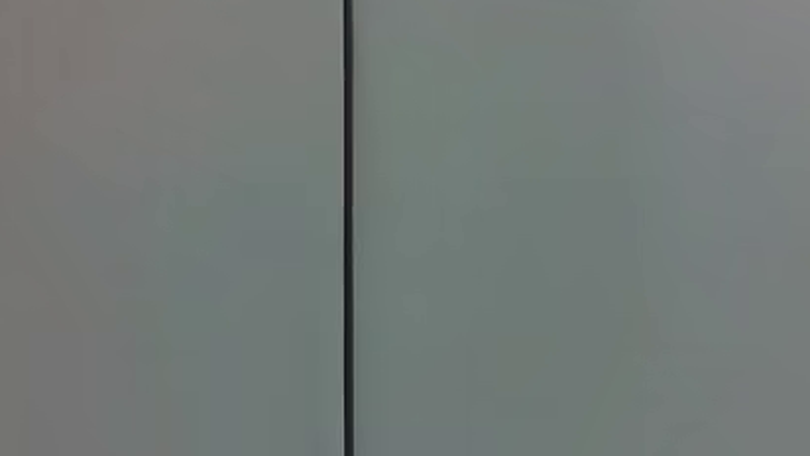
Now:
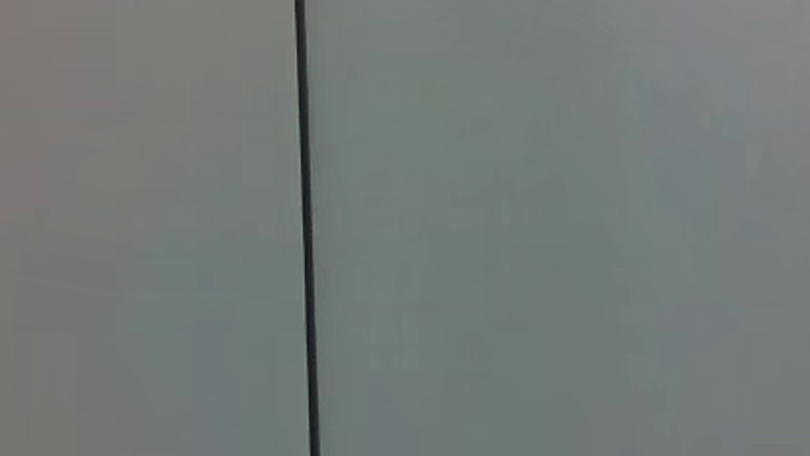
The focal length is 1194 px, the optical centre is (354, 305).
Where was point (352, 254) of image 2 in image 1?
[391, 186]
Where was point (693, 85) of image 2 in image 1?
[730, 31]
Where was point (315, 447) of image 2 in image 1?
[349, 372]
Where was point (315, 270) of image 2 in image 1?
[354, 200]
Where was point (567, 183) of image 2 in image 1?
[603, 124]
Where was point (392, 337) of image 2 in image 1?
[427, 267]
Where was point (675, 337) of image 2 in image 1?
[707, 276]
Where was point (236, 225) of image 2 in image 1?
[279, 154]
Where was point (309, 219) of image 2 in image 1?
[350, 152]
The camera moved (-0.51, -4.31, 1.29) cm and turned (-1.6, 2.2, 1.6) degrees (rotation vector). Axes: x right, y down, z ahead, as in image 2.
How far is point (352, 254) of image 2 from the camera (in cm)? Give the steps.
Match in image 1: (391, 186)
Lens distortion: small
With the camera's turn undone = (391, 186) rotated by (1.6, -2.2, -1.6) degrees = (341, 152)
Shift in y = 152 − 254 = -102 px
Pixels from centre = 152 − 305 = -153 px
Depth = (focal length × move down − pixels from centre × move ahead) ÷ shift = (1194 × (-4.31) − (-153) × 1.29) ÷ (-102) = (-5146.14 − (-197.37)) ÷ (-102) = -4948.77 ÷ (-102) = 48.5 cm
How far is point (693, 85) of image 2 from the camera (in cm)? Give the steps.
Match in image 1: (730, 31)
Lens distortion: small
With the camera's turn undone = (730, 31) rotated by (1.6, -2.2, -1.6) degrees = (674, -11)
Shift in y = -11 − 85 = -96 px
Pixels from centre = -11 − 305 = -316 px
Depth = (focal length × move down − pixels from centre × move ahead) ÷ shift = (1194 × (-4.31) − (-316) × 1.29) ÷ (-96) = (-5146.14 − (-407.64)) ÷ (-96) = -4738.5 ÷ (-96) = 49.4 cm
